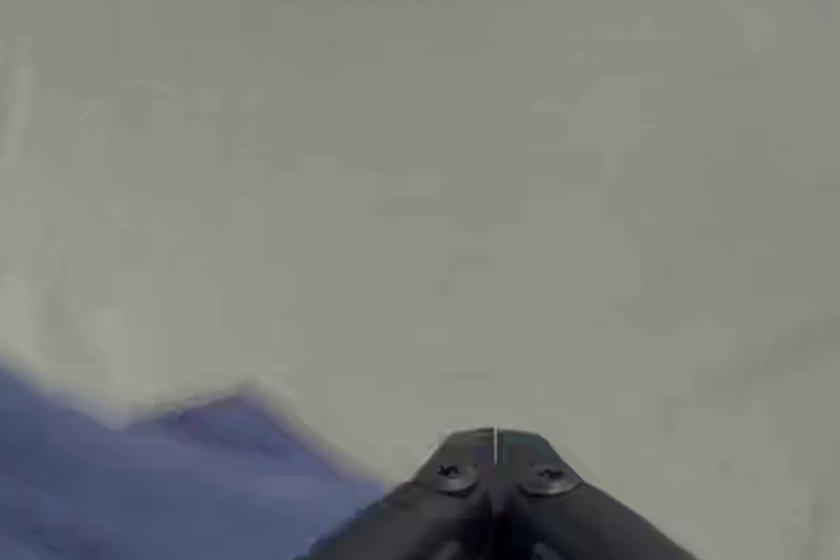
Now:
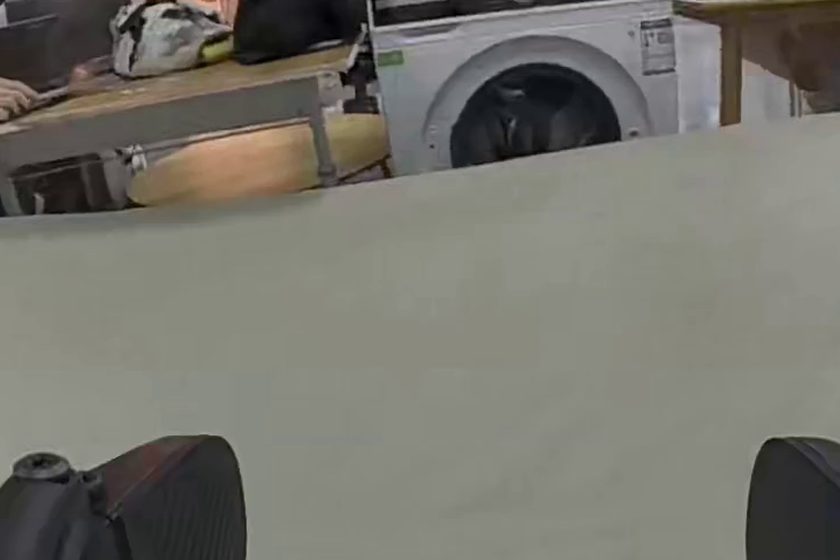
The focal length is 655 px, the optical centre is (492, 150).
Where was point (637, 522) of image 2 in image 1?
[818, 245]
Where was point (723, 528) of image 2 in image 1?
out of view
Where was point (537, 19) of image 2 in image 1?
out of view
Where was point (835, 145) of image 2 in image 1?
out of view
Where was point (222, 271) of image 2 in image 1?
out of view
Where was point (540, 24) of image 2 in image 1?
out of view
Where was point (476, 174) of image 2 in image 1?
out of view
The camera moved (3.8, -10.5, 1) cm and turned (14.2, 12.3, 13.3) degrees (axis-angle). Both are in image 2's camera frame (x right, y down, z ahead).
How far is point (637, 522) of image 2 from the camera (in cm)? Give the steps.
Same point in image 1: (818, 245)
Lens distortion: too large to triangulate
Estimated depth ≈ 31.0 cm
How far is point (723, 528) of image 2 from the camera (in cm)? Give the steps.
Same point in image 1: out of view, so can't triangulate
Estimated depth ≈ 29.4 cm
